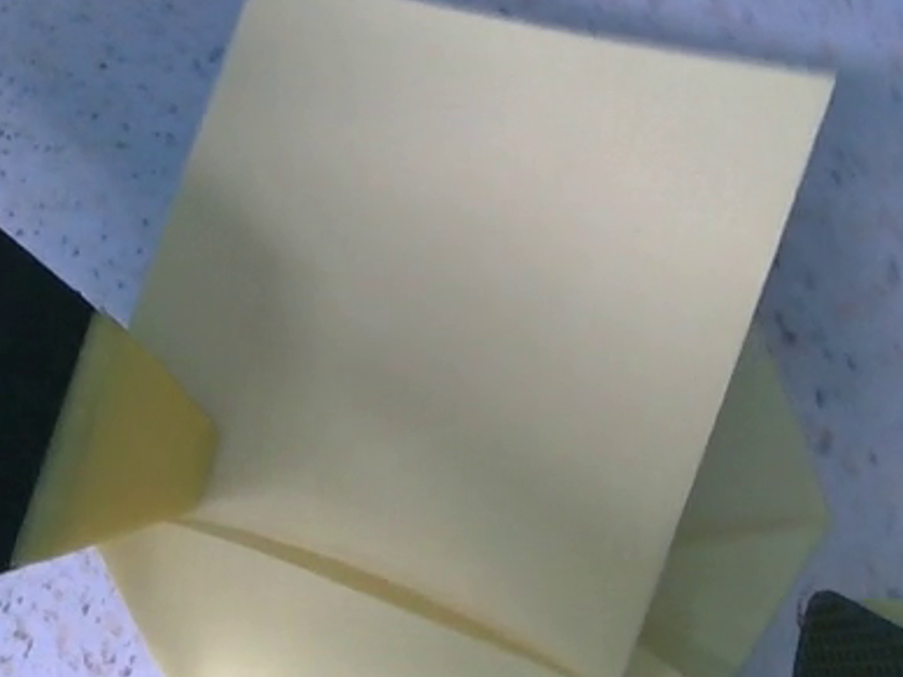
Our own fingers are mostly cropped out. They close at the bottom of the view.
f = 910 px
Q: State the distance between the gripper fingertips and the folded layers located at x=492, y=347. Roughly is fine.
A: Around 6 cm to the folded layers located at x=492, y=347.
